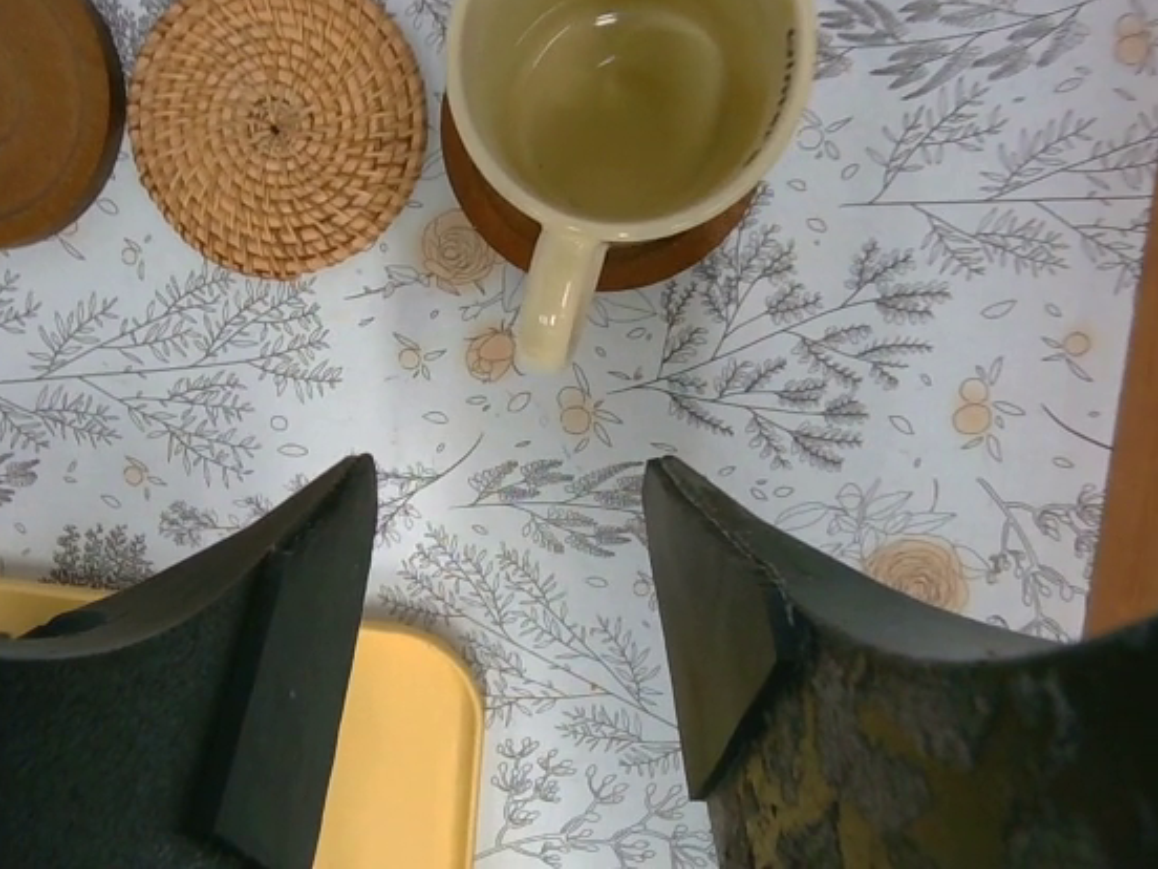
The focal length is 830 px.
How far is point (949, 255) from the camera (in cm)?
27.9
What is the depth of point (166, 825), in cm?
6.8
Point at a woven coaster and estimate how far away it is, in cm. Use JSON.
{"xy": [275, 93], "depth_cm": 28.3}
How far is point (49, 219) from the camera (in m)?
0.290
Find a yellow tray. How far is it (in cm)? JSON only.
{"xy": [401, 811], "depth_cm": 31.9}
